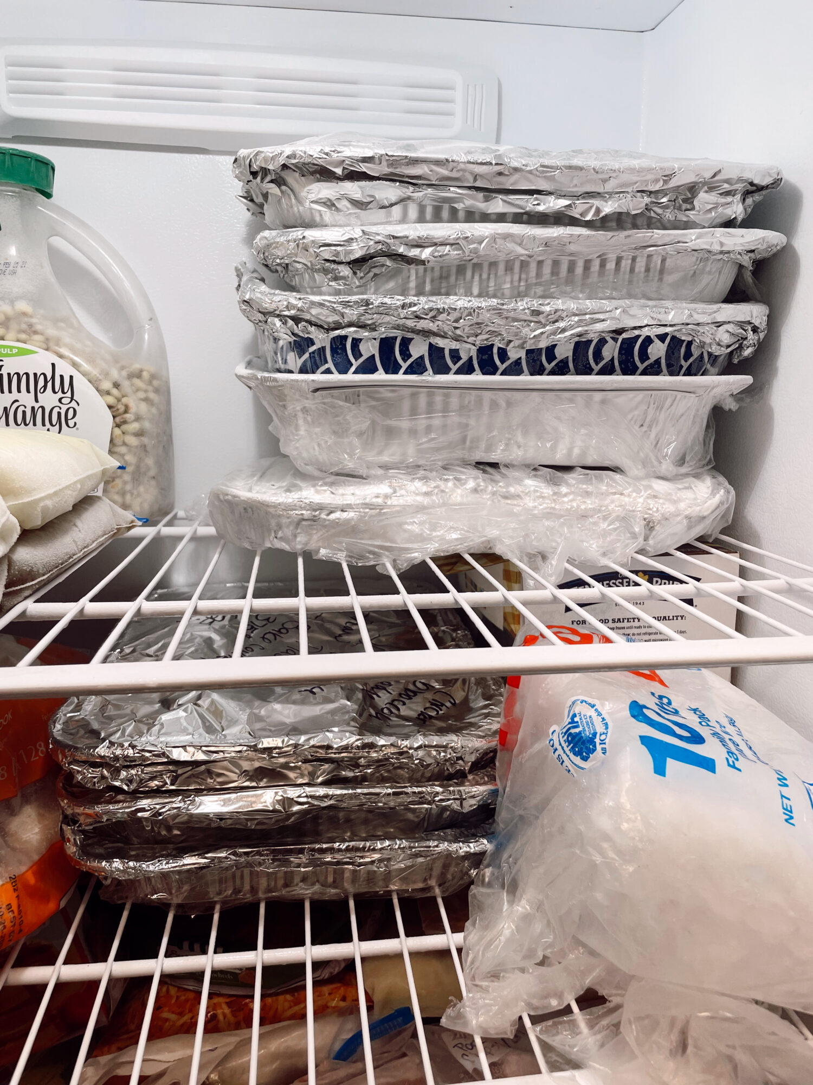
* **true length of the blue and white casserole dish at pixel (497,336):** 29.1 cm
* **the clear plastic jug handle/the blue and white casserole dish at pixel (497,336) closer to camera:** the blue and white casserole dish
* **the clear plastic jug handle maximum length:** 13.6 cm
